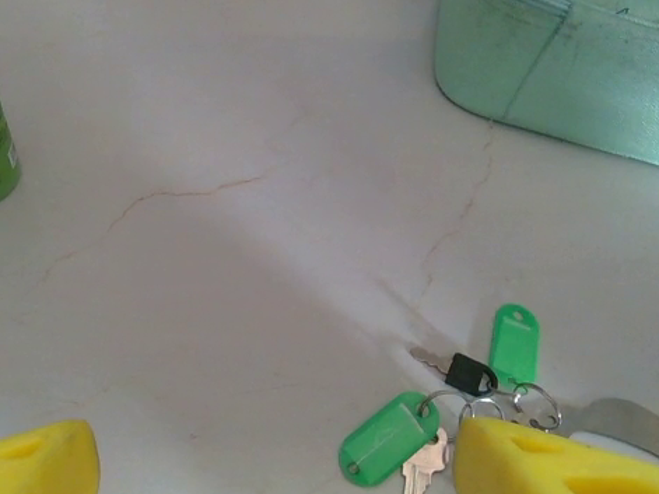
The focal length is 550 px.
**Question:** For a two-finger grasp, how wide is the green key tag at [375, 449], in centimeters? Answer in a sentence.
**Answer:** The width of the green key tag at [375, 449] is 2.1 cm.

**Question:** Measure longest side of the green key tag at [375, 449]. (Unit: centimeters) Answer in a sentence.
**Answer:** The real-world length of the green key tag at [375, 449] comes to approximately 4.9 cm.

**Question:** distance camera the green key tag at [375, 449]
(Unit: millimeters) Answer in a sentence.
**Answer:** In this image, the depth of the green key tag at [375, 449] is roughly 223 mm.

